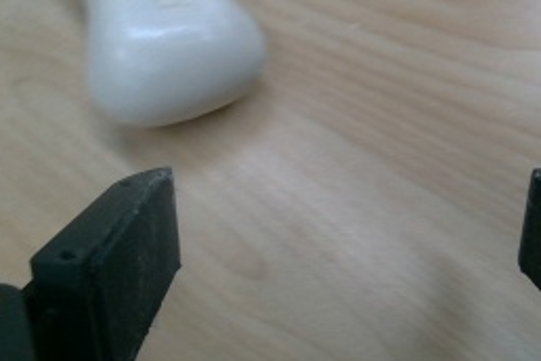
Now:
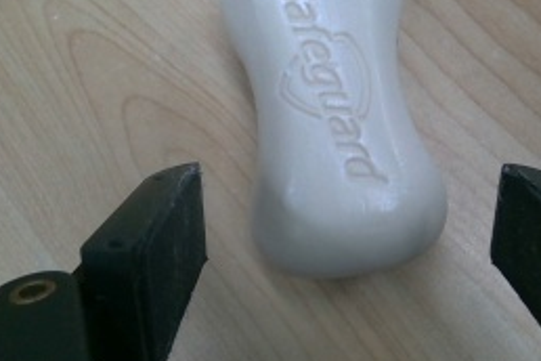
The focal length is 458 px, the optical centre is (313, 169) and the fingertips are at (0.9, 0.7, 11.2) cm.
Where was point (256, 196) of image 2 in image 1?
[88, 59]
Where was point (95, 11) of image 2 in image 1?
out of view
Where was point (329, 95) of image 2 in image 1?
out of view
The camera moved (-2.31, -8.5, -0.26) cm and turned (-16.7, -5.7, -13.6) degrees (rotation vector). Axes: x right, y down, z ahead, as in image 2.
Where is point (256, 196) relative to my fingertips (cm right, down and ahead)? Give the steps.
In image 1: (88, 59)
Lens distortion: small
Without the rotation = (88, 59) rotated by (16.7, 5.7, 13.6) degrees = (167, -140)
Disparity in y = -140 − 196 = -336 px
Pixels from centre = -140 − 169 = -309 px
Depth = (focal length × move down − pixels from centre × move ahead) / disparity = (458 × (-8.5) − (-309) × (-0.26)) / (-336) = (-3893 − 80.34) / (-336) = -3973.34 / (-336) = 11.8 cm
Right of the camera = (x − centre x) × depth / focal length = (256 − 313) × 11.8 / 458 = -1.5 cm
Down from the camera = (y − centre y) × depth / focal length = (196 − 169) × 11.8 / 458 = 0.7 cm
Offset = (right, down, depth) − fingertips = (-1.5, 0.7, 11.8) − (0.9, 0.7, 11.2) = (-2.4, 0.0, 0.6) cm
Would the fingertips close on that exact spot? maybe
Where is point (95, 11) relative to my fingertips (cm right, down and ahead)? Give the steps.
In image 1: out of view, so can't triangulate
Estimated depth ≈ 14.8 cm
Right of the camera = (x − centre x) × depth / focal length = (95 − 313) × 14.8 / 458 = -7.0 cm
Down from the camera = (y − centre y) × depth / focal length = (11 − 169) × 14.8 / 458 = -5.1 cm
Offset = (right, down, depth) − fingertips = (-7.0, -5.1, 14.8) − (0.9, 0.7, 11.2) = (-7.9, -5.8, 3.6) cm
Would the fingertips close on that exact spot? no
